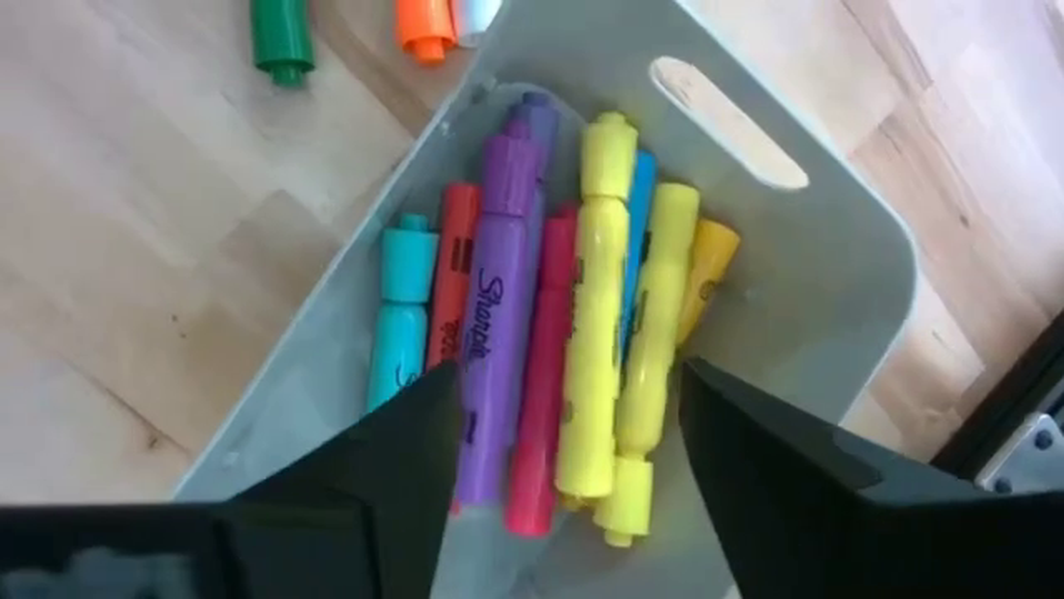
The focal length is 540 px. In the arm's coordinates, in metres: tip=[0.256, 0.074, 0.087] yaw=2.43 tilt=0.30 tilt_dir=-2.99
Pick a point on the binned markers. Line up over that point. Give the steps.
Binned markers: pixel (574, 335)
Going straight down, the gripper lands at: (520, 322)
Gap right in the picture ≈ 0.017 m
Gap up in the picture ≈ -0.005 m
Picture right, in the arm's axes = (cos(yaw), sin(yaw)) = (cos(2.43), sin(2.43)) = (-0.757, 0.653)
Picture up, in the arm's axes = (-sin(yaw), cos(yaw)) = (-0.653, -0.757)
Move = gap right * picture right + gap up * picture up = 0.017 * (-0.757, 0.653) + (-0.005) * (-0.653, -0.757) = (-0.010, 0.015) m
New position = tip + move = (0.256, 0.074) + (-0.010, 0.015) = (0.246, 0.089) m
Distance to move = sqrt((-0.010)^2 + 0.015^2) = 0.018 m
Lined up already (within 0.02 m)? 0.018 < 0.02, so yes
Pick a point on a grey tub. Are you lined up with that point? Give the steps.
Grey tub: pixel (832, 283)
Going straight down, the gripper lands at: (520, 322)
Gap right in the picture ≈ 0.090 m
Gap up in the picture ≈ 0.015 m
Picture right, in the arm's axes = (cos(yaw), sin(yaw)) = (cos(2.43), sin(2.43)) = (-0.757, 0.653)
Picture up, in the arm's axes = (-sin(yaw), cos(yaw)) = (-0.653, -0.757)
Move = gap right * picture right + gap up * picture up = 0.090 * (-0.757, 0.653) + 0.015 * (-0.653, -0.757) = (-0.078, 0.047) m
New position = tip + move = (0.256, 0.074) + (-0.078, 0.047) = (0.178, 0.121) m
Distance to move = sqrt((-0.078)^2 + 0.047^2) = 0.091 m
Lined up (within 0.02 m)? 0.091 >= 0.02, so no
